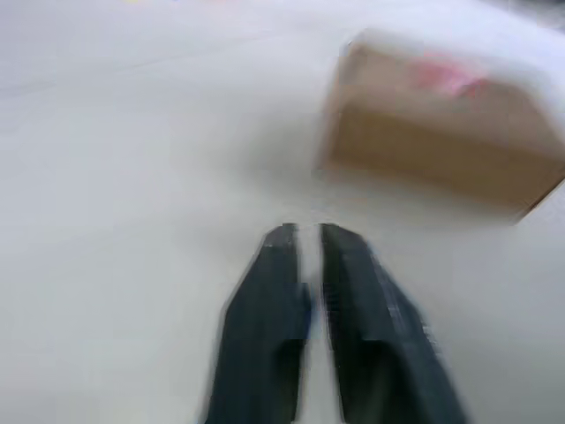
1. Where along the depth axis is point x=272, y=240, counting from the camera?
It's about 8.2 centimeters away.
